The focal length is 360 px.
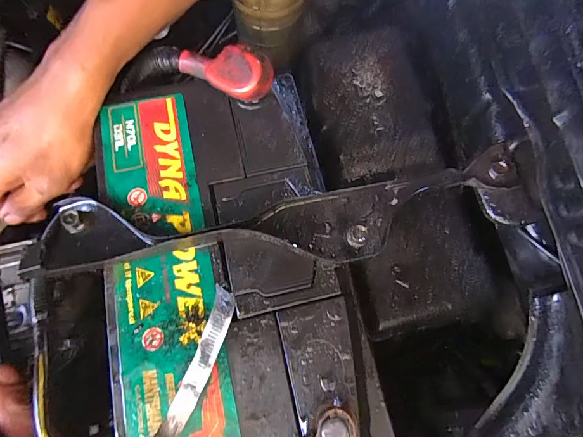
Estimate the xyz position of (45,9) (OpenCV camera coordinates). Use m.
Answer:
(-0.323, -0.275, 0.471)

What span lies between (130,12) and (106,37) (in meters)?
0.03

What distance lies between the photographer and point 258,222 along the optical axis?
25.7 cm

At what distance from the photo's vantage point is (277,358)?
232 mm

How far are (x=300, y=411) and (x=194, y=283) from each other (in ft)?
0.35

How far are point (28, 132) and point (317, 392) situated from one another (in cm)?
27.2

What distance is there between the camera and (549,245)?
27.8 cm

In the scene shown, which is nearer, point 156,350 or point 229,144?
point 156,350

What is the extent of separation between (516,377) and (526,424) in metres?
0.03

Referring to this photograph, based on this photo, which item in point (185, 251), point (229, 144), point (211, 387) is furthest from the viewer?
point (229, 144)

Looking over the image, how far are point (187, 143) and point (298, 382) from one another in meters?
0.19

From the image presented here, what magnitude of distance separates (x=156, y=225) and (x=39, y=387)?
118mm

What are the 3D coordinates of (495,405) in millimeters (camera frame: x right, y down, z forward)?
(138, 127, 243)

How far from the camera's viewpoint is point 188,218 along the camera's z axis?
25.8cm

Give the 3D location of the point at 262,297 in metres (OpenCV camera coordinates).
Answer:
(-0.020, 0.054, 0.245)

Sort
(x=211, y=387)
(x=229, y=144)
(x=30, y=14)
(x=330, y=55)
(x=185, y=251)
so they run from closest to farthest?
(x=211, y=387) < (x=185, y=251) < (x=229, y=144) < (x=330, y=55) < (x=30, y=14)

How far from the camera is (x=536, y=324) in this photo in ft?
0.82

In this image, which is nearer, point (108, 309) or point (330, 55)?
point (108, 309)

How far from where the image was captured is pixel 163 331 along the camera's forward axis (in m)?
0.23

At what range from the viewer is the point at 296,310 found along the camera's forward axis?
0.24 metres

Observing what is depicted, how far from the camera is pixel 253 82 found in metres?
0.27

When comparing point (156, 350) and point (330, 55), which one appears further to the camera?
point (330, 55)

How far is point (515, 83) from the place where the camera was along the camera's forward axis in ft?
0.90
